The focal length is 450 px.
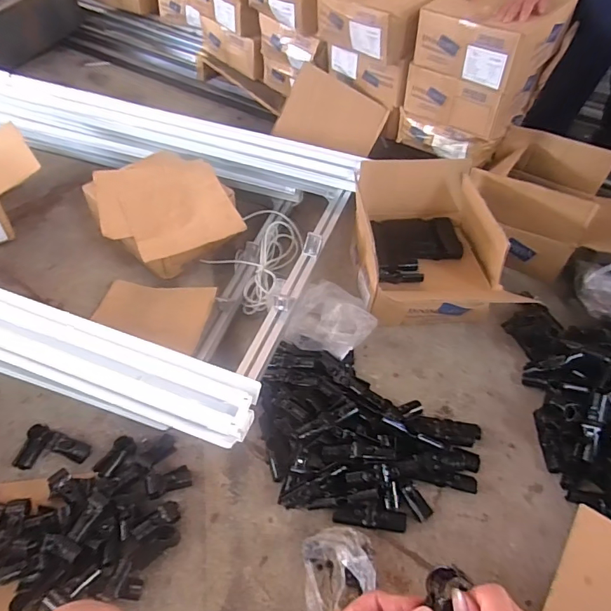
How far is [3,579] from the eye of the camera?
706 millimetres

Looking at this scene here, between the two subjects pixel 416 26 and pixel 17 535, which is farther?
pixel 416 26

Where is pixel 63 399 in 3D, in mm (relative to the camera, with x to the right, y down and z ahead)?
(-501, 195, 929)

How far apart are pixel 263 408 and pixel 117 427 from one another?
0.960 feet

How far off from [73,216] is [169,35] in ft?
4.665

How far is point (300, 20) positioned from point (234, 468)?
130.6 centimetres

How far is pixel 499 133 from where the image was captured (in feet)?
4.277

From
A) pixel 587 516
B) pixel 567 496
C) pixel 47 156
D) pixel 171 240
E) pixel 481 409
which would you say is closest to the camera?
pixel 587 516

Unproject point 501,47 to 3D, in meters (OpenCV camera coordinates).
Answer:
(0.473, -0.623, 1.084)

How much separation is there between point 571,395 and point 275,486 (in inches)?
24.65

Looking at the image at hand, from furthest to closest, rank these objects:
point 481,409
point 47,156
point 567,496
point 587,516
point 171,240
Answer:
point 47,156, point 171,240, point 481,409, point 567,496, point 587,516

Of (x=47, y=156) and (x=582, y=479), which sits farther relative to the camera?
(x=47, y=156)

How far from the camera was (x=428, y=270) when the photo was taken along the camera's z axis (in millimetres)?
1142

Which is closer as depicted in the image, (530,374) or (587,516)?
(587,516)

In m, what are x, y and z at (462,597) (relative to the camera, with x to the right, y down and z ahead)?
(0.129, 0.240, 0.369)

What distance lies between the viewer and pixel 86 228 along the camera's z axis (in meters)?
1.246

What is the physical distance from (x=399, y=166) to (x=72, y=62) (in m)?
1.834

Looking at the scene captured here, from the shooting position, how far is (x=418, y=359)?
3.448 ft

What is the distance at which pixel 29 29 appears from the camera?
1986 millimetres

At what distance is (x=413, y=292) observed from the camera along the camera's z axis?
1.034m

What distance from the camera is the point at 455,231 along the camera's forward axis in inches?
47.84

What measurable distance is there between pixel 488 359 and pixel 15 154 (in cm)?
133.5

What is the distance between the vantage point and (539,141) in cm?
134.2
